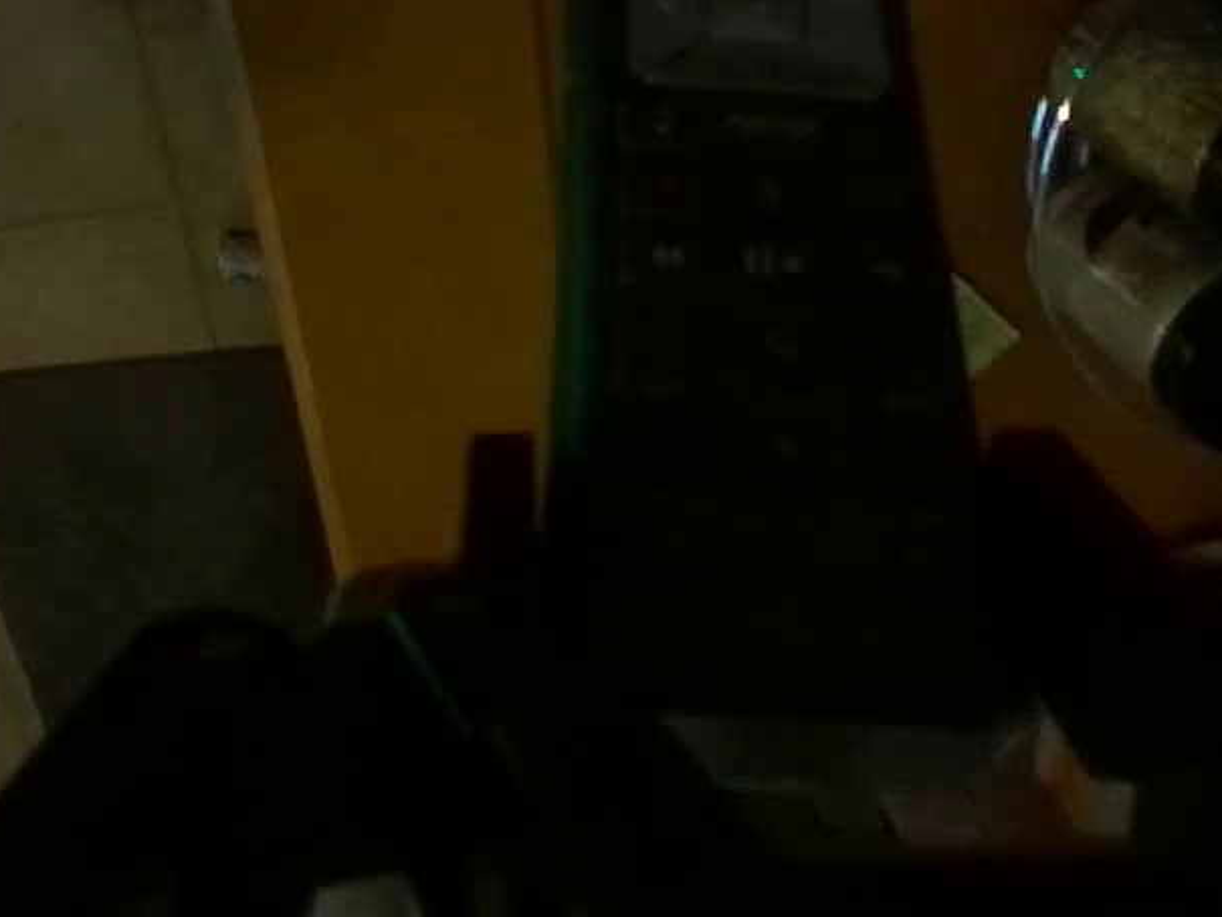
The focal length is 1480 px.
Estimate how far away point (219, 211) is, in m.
1.398
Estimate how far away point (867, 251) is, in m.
0.169
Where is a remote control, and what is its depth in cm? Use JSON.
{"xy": [764, 419], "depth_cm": 15.8}
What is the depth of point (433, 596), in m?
0.124
